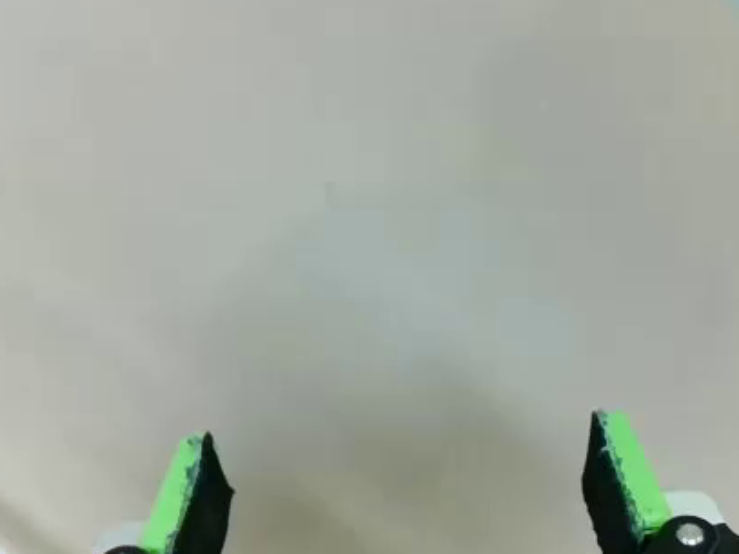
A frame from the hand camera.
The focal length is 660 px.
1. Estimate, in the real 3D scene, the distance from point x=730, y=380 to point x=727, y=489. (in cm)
5.0 cm
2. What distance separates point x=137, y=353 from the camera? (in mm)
237 mm
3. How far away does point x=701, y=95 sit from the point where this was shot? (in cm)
27.8 cm
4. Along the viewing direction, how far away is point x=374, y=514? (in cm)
24.0 cm
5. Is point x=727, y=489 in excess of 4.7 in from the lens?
Yes
